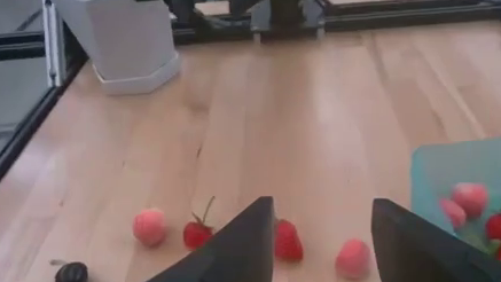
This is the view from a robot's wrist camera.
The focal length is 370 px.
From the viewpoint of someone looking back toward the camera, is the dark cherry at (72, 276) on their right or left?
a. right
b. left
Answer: a
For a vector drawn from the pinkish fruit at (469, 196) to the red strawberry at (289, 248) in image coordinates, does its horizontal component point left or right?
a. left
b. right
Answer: a
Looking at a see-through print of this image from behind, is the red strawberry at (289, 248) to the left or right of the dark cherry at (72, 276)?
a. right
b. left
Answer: b
